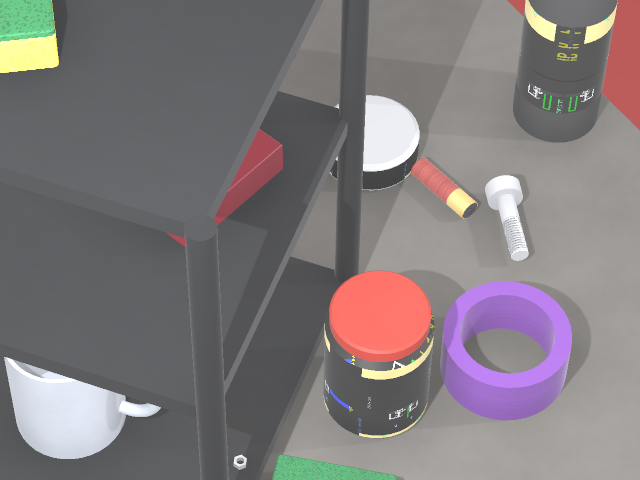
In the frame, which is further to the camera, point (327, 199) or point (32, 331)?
point (327, 199)

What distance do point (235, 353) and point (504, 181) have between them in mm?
423

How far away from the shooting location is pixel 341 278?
1819 mm

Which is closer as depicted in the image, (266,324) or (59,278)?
(59,278)

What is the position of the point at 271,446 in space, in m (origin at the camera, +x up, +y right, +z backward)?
(-0.163, -0.038, -1.736)

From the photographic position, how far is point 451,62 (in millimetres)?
1991

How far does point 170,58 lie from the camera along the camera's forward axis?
1.416m

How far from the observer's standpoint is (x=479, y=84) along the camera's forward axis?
1975 millimetres

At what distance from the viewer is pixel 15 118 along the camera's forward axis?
4.542 feet

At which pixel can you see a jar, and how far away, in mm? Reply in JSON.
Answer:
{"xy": [378, 354], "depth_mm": 1655}

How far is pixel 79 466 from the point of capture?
171.5cm

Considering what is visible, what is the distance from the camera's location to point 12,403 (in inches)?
68.87

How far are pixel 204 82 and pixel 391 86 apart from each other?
587mm

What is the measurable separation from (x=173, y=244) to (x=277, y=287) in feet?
0.810

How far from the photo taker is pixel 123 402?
5.623 feet

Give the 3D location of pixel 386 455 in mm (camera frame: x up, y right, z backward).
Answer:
(-171, 53, -1742)

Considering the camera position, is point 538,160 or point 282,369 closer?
point 282,369

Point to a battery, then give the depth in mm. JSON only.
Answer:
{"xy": [444, 188], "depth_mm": 1882}

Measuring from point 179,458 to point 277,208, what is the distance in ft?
0.783
